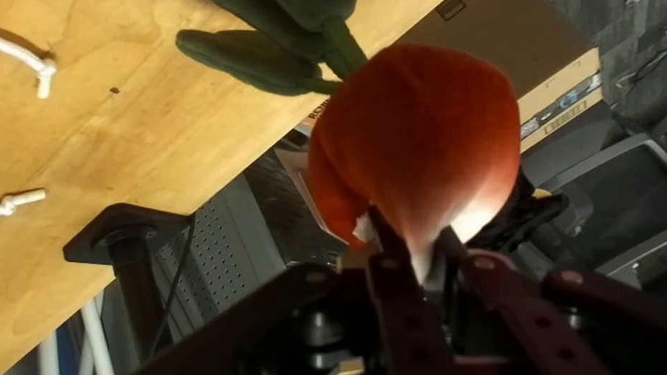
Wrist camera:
Prompt: Pick the nearer of point [529, 358] and point [565, 151].
Response: point [529, 358]

Prompt: Camera distance of point [497, 344], in centimetres?
Response: about 10.6 cm

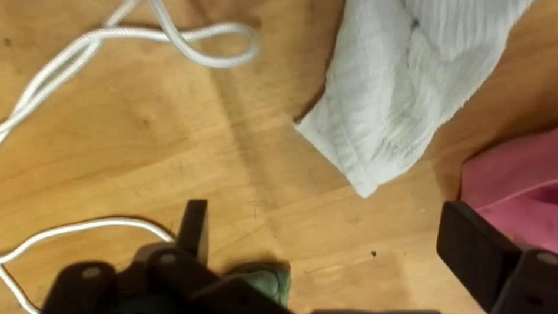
Prompt: Pick the nearer of point [45, 253] and point [485, 88].
Response: point [485, 88]

Prompt: Camera distance of point [273, 209], in centimetres?
Response: about 35.5 cm

